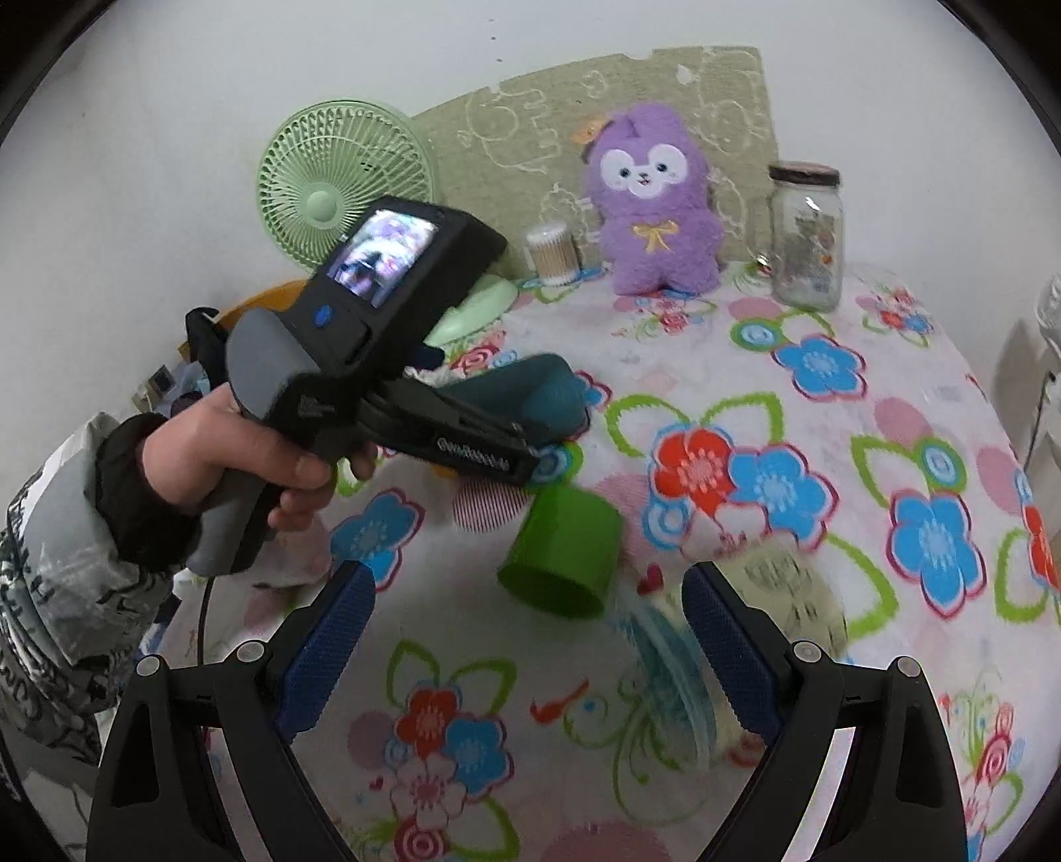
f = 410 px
Measured side to side, is the green cup near column 563, row 554 larger than 2 centimetres?

yes

How far is the green cup near column 563, row 554 from where the picture was taken? Say it as you would aloud.

seventeen centimetres

What depth would a depth sensor at the camera report for the teal cup near column 540, row 398? Say it as you would aloud.

twenty-six centimetres

